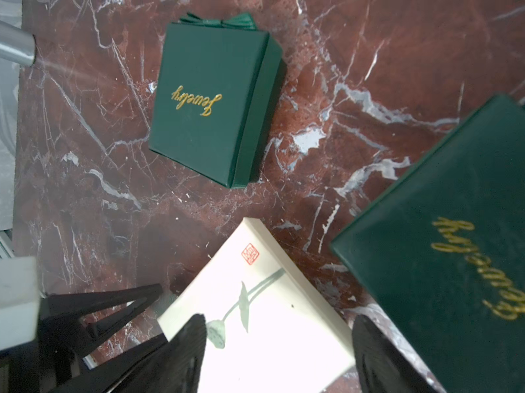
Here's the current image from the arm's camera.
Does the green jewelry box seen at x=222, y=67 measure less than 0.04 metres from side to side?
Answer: no
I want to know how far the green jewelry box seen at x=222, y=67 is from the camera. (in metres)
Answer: 0.133
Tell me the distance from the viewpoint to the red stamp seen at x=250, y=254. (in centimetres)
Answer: 12.7
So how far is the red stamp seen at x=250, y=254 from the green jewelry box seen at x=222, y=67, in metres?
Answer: 0.105
